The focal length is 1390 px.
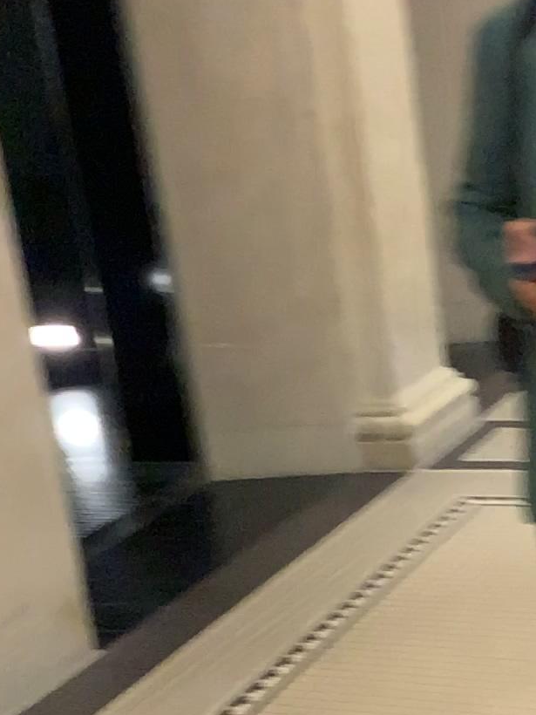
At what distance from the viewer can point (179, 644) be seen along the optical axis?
399 cm

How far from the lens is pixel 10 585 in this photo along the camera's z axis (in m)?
3.75

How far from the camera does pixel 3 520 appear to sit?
148 inches

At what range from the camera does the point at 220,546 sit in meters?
4.81

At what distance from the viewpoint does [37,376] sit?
4.01 metres

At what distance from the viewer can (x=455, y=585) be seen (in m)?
4.13

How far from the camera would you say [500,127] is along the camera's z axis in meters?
1.92
